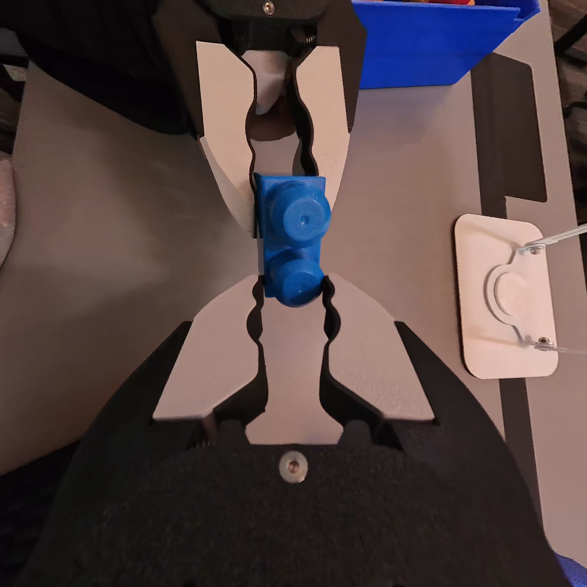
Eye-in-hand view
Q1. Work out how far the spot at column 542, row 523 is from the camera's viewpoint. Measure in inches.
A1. 12.6 inches from the camera.

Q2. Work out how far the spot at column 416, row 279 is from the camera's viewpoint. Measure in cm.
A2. The spot at column 416, row 279 sits about 32.2 centimeters away.

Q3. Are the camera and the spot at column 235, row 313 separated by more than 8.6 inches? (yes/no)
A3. No.

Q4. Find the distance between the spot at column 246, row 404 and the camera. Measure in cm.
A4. Roughly 7.0 centimeters.

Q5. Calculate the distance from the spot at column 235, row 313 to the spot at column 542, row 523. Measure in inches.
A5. That's roughly 19.9 inches.

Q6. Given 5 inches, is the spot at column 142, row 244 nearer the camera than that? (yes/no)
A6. No.

